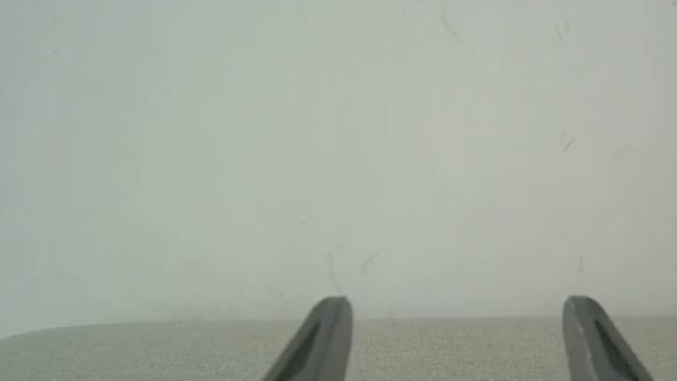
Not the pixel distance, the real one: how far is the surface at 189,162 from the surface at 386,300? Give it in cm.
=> 24.2 cm
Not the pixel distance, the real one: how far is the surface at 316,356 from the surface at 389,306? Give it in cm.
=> 52.5 cm
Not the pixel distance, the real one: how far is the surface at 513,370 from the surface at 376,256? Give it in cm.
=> 24.8 cm
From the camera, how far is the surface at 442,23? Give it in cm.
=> 49.1 cm
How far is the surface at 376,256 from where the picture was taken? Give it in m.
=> 0.582 m
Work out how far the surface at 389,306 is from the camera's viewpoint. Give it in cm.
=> 60.0 cm
